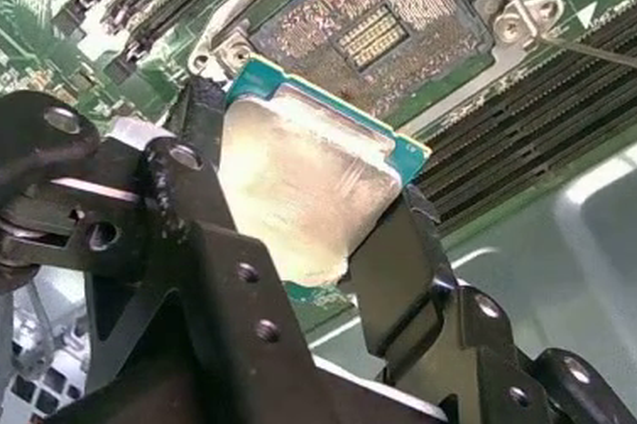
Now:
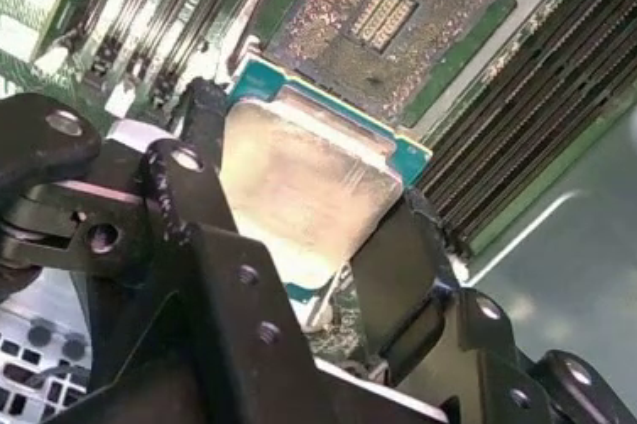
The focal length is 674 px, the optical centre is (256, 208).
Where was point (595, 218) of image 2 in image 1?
[507, 277]
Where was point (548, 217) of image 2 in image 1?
[462, 265]
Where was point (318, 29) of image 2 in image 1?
[309, 30]
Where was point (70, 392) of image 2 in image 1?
out of view
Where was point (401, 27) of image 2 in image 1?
[386, 52]
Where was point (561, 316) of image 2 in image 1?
hidden
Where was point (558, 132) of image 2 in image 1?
[493, 190]
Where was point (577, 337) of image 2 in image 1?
hidden
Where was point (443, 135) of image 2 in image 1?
hidden
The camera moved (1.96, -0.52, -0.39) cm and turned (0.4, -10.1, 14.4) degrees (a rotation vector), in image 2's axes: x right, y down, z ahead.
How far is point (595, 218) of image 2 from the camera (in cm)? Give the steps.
Same point in image 1: (507, 277)
Lens distortion: small
Corrected for the turn = (507, 277) rotated by (-0.4, 10.1, -14.4) degrees = (664, 202)
Disparity in x = 664 - 595 = 69 px
Pixels from centre = 664 - 256 = 408 px
Depth = (focal length * move right - pixels from centre * move ahead) / disparity = (674 * 1.96 - 408 * (-0.39)) / 69 = (1321.04 - (-159.12)) / 69 = 1480.16 / 69 = 21.5 cm
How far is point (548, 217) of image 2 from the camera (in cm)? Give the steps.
Same point in image 1: (462, 265)
Lens distortion: small
Corrected for the turn = (462, 265) rotated by (-0.4, 10.1, -14.4) degrees = (609, 201)
Disparity in x = 609 - 548 = 61 px
Pixels from centre = 609 - 256 = 353 px
Depth = (focal length * move right - pixels from centre * move ahead) / disparity = (674 * 1.96 - 353 * (-0.39)) / 61 = (1321.04 - (-137.67)) / 61 = 1458.71 / 61 = 23.9 cm
